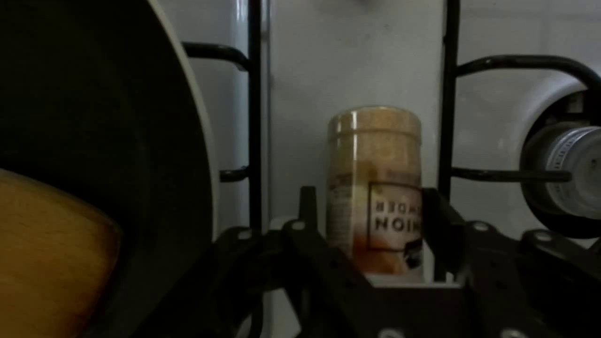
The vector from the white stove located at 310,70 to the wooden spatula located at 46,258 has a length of 15.3 centimetres.
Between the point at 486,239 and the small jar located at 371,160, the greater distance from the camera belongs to the small jar located at 371,160.
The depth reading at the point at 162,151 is 15.3 centimetres.
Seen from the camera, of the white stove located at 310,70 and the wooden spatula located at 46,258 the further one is the white stove.
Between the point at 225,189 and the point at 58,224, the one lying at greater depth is the point at 225,189.
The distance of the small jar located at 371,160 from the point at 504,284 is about 6.8 centimetres.
